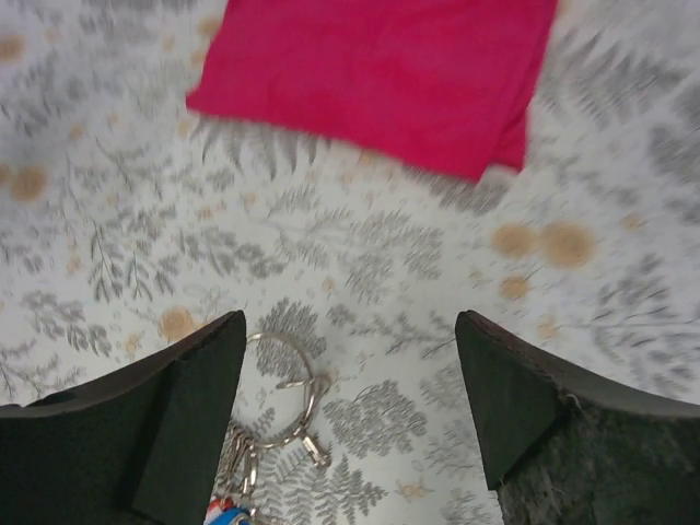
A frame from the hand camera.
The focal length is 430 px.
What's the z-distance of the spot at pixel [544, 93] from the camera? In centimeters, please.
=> Approx. 37.2 centimeters.
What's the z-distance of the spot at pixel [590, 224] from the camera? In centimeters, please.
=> Approx. 33.5 centimeters.
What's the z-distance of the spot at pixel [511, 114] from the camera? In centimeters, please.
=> Approx. 35.0 centimeters.
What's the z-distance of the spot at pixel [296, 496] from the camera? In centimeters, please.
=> Approx. 30.7 centimeters.
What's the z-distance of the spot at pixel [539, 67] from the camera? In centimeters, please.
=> Approx. 36.7 centimeters.
